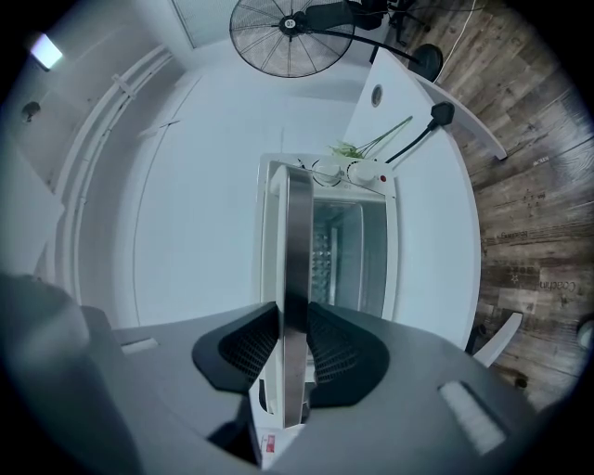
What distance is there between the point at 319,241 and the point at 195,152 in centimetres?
106.0

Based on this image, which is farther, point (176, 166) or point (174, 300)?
point (176, 166)

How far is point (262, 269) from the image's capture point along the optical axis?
21.5 cm

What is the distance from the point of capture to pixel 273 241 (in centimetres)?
22.4

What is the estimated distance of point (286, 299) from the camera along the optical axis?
0.10m

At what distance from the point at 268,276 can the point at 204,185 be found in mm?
841

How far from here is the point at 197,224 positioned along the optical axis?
2.383 ft

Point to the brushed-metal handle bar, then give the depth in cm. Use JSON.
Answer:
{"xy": [294, 269], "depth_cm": 10.0}

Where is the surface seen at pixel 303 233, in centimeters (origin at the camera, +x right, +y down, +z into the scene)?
(0.5, -0.1, 10.1)

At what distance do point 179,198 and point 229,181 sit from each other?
0.38 m

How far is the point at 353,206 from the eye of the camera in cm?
25.0

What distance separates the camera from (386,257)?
0.23 meters

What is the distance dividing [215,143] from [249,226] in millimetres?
672

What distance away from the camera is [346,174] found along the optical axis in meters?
0.22

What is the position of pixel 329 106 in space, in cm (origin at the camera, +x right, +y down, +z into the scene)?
(25.4, -98.1, 83.6)

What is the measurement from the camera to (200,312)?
665 millimetres

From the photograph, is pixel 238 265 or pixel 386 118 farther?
pixel 238 265

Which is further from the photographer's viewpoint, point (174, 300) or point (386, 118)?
point (174, 300)
